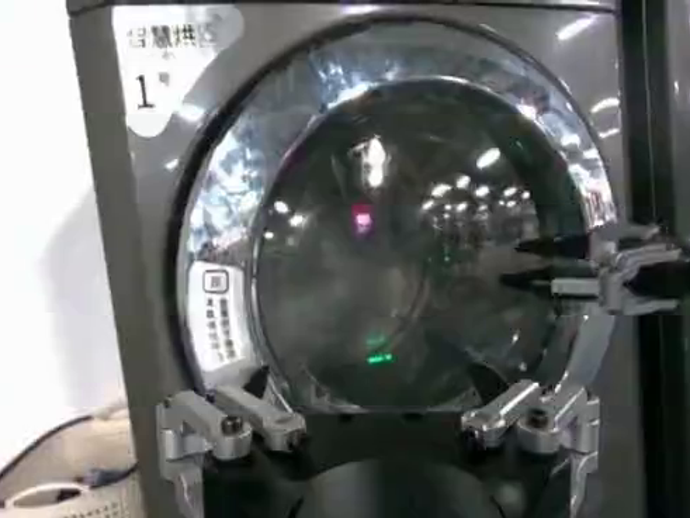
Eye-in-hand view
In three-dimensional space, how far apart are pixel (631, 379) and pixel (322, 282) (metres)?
0.487 m

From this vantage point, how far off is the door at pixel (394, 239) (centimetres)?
55.9 cm

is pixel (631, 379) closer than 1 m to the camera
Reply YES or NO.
YES

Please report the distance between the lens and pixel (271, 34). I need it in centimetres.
49.1 cm

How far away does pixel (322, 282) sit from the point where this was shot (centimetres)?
54.3 cm

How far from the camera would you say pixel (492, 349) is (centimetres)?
58.3 cm

